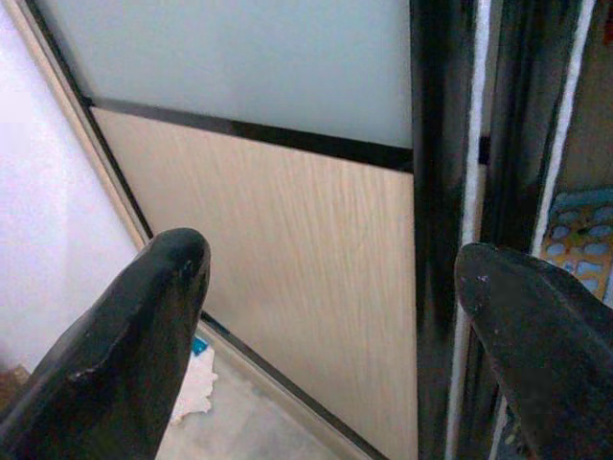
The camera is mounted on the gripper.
* **pixel (350, 120) depth (from camera):** 293 millimeters.
* **line length pixel (101, 89) to pixel (548, 358):** 663 millimeters.
* **pixel (29, 70) observed depth:** 698 millimeters.
* **pixel (548, 358) vs pixel (91, 123) closest:** Pixel (548, 358).
* **pixel (29, 70) → pixel (350, 120) length:** 716 millimeters.
* **pixel (462, 289) range from camera:** 99 millimeters.
* **straight-line distance pixel (462, 289) to pixel (91, 123):** 733 millimeters.
